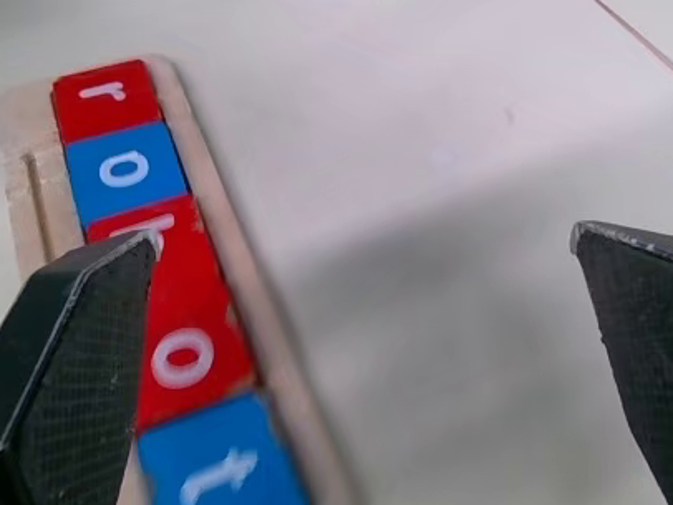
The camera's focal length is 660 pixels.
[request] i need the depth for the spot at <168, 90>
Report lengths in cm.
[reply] 21.5
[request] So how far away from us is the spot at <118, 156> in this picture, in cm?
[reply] 19.1
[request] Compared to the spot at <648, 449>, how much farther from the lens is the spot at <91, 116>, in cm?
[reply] 11.5
